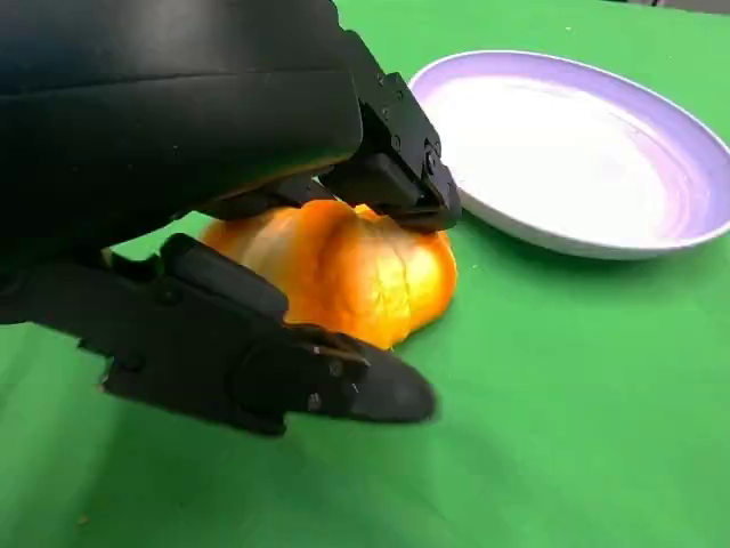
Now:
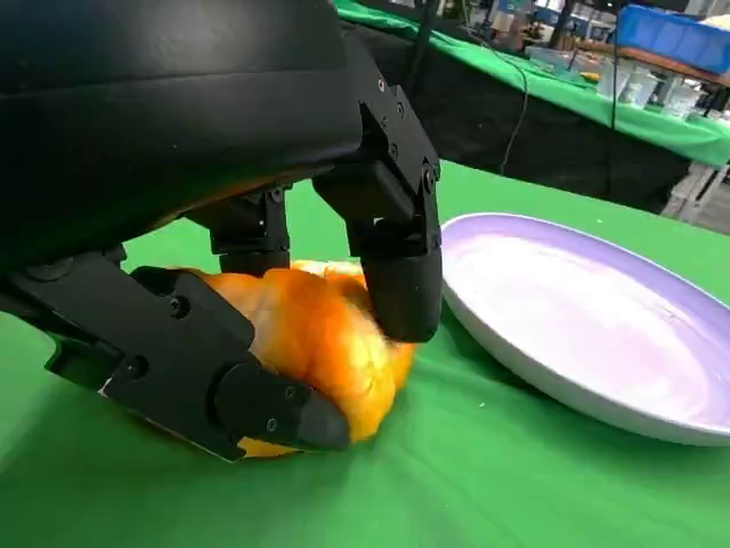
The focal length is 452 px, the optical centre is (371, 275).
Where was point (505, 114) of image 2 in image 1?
out of view
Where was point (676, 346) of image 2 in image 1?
[640, 162]
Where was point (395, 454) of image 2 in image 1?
hidden
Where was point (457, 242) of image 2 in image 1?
[432, 95]
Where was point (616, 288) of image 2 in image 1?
[586, 111]
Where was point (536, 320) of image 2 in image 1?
[514, 163]
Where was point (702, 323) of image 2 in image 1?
[663, 134]
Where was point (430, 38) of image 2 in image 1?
out of view
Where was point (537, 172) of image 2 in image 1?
out of view
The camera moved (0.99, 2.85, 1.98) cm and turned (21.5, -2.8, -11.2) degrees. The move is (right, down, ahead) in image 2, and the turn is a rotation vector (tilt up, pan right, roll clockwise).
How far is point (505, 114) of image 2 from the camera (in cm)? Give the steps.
In image 1: out of view, so can't triangulate
Depth ≈ 87.6 cm
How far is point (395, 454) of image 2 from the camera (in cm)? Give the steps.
In image 1: hidden, so can't triangulate
Depth ≈ 15.2 cm
